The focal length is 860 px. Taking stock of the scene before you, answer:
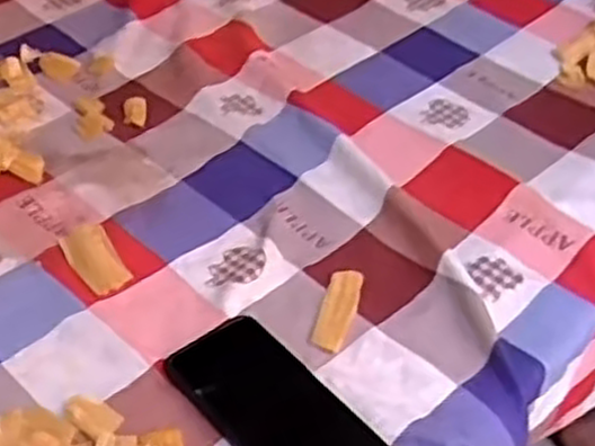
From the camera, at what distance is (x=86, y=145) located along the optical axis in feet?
2.453

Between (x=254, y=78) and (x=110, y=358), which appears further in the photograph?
(x=254, y=78)

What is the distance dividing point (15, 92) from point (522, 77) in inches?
19.13

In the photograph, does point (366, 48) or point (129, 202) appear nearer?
point (129, 202)

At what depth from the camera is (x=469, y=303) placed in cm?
64.6

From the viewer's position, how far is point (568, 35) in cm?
92.3

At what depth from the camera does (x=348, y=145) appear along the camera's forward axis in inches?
30.00

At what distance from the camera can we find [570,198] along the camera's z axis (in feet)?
2.426

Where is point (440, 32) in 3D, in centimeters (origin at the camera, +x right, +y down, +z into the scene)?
(14.5, -19.7, 93.0)

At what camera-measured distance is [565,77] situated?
0.873 metres

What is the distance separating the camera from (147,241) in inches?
26.50

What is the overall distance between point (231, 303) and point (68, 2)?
1.533 feet

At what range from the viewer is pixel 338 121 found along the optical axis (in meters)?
0.795

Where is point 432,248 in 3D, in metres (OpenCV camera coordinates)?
(0.103, 0.020, 0.690)

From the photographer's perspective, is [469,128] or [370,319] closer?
[370,319]

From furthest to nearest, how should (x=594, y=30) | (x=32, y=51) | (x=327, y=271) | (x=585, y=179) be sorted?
(x=594, y=30) > (x=32, y=51) > (x=585, y=179) > (x=327, y=271)

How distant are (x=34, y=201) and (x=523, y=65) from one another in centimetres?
49.8

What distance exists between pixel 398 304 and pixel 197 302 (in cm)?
14.9

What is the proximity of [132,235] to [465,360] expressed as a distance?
267 mm

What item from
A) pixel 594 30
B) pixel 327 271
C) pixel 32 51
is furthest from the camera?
pixel 594 30

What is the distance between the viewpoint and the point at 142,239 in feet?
2.216

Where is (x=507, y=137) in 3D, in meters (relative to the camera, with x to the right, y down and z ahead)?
(0.182, -0.074, 0.794)

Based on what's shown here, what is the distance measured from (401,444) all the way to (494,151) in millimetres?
317
